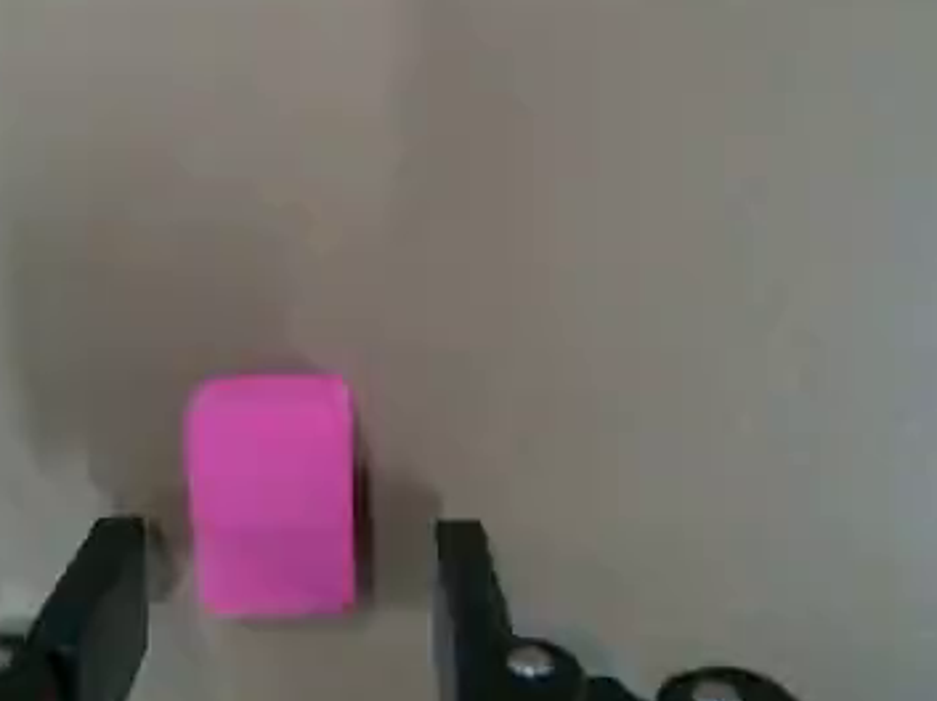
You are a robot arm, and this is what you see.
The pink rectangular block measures 23 mm across.
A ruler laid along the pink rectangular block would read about 35 mm.
